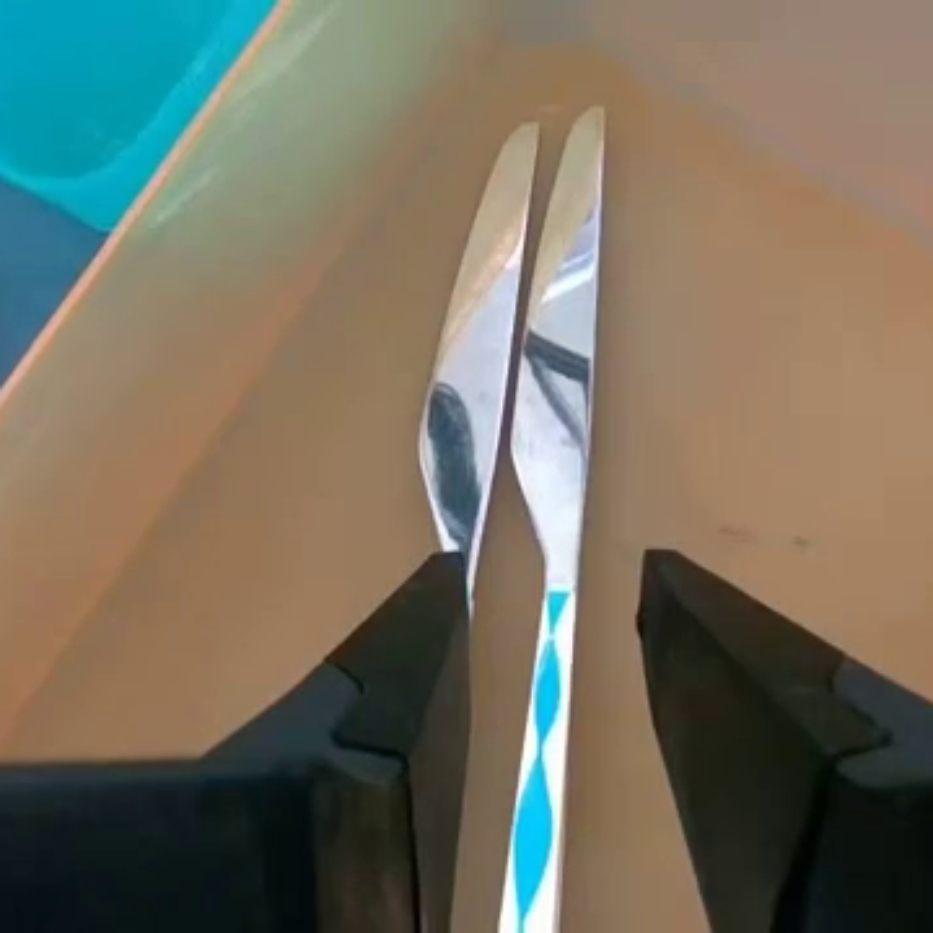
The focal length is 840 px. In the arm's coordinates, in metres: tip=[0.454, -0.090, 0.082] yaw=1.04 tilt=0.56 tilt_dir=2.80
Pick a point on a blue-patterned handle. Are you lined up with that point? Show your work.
Blue-patterned handle: pixel (542, 739)
Spot straight below the gripper: (553, 610)
Gap right in the image ≈ -0.003 m
Gap up in the image ≈ -0.027 m
Image right, in the arm's axes = (cos(yaw), sin(yaw)) = (cos(1.04), sin(1.04)) = (0.506, 0.862)
Image up, in the arm's axes = (-sin(yaw), cos(yaw)) = (-0.862, 0.506)
Move = gap right × image right + gap up × image up = -0.003 × (0.506, 0.862) + (-0.027) × (-0.862, 0.506) = (0.022, -0.016) m
Target = tip + move = (0.454, -0.090) + (0.022, -0.016) = (0.476, -0.106) m
Distance to move = √(0.022² + (-0.016)²) = 0.027 m
Lined up (within 0.02 m)? 0.027 ≥ 0.02, so no
